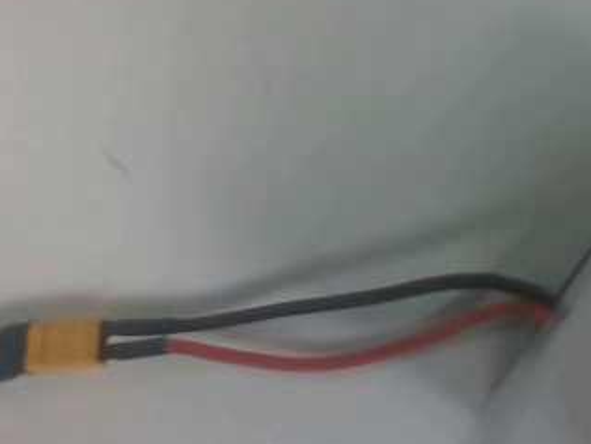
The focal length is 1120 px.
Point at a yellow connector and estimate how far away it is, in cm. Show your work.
Position in the image: (68, 346)
Opposite edges: (27, 346), (97, 346)
Size in pixels = 97 - 27 = 70 px
Physical size ≈ 1.5 cm
Distance = focal length × physical size / size in pixels = 1120 × 1.5 / 70 = 24.0 cm
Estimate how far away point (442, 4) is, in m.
0.22
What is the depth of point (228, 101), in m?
0.23
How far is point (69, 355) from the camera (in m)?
0.23
